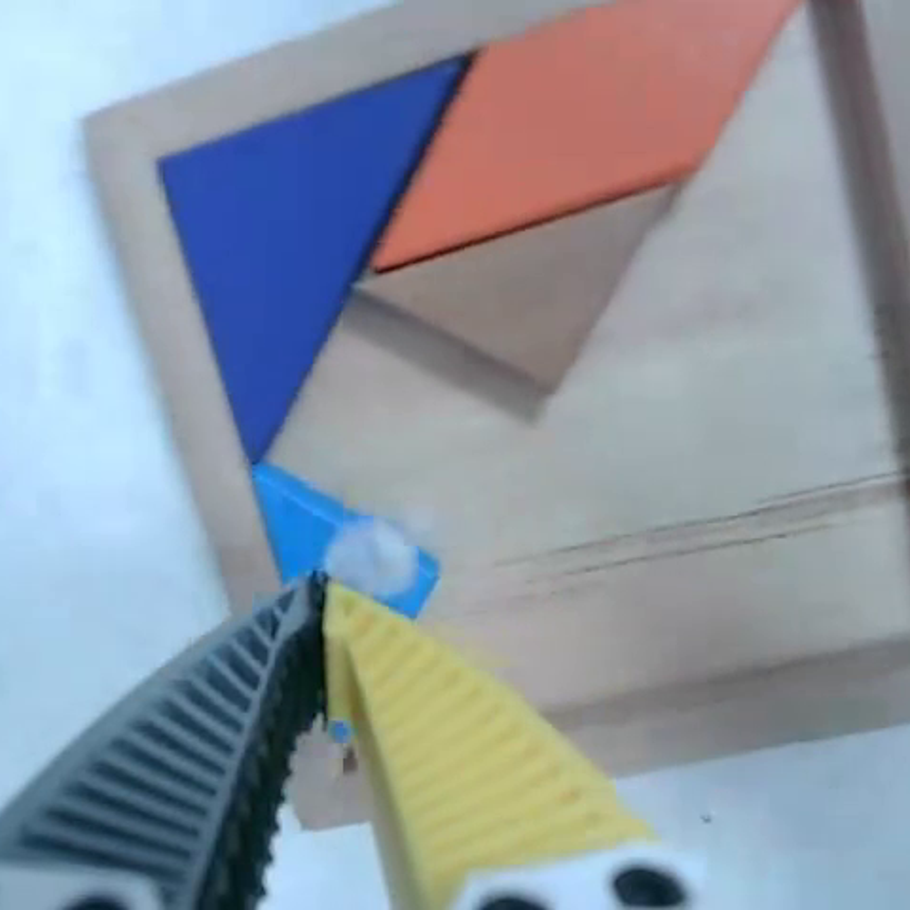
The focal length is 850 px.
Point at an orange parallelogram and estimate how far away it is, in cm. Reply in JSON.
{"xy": [582, 116], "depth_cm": 12.1}
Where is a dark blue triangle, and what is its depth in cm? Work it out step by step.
Position in the image: (277, 245)
Edge pixels: (167, 157), (366, 263)
Size in the image = √((366 − 167)² + (263 − 157)²) = 225 px
Actual size ≈ 3.4 cm
Distance = focal length × actual size ÷ size in the image = 850 × 3.4 ÷ 225 = 12.8 cm
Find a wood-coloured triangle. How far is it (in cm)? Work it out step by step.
Position in the image: (518, 313)
Edge pixels: (516, 231), (562, 380)
Size in the image = √((562 − 516)² + (380 − 231)²) = 156 px
Actual size ≈ 2.3 cm
Distance = focal length × actual size ÷ size in the image = 850 × 2.3 ÷ 156 = 12.5 cm
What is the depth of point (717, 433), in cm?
13.3
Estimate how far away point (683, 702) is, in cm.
13.8
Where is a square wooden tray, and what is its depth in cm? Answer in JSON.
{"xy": [874, 245], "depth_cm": 12.5}
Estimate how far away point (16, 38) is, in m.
0.138
